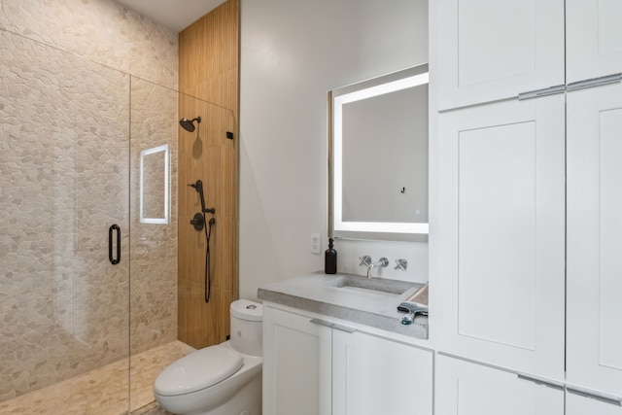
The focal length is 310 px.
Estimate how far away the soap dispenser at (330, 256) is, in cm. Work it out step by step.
Endpoints: (330, 237), (330, 274)
Real span ≈ 20.3 cm
Span in the image = 274 - 237 = 37 px
Distance from the camera = focal length * real span / span in the image = 310 * 20.3 / 37 = 170.1 cm
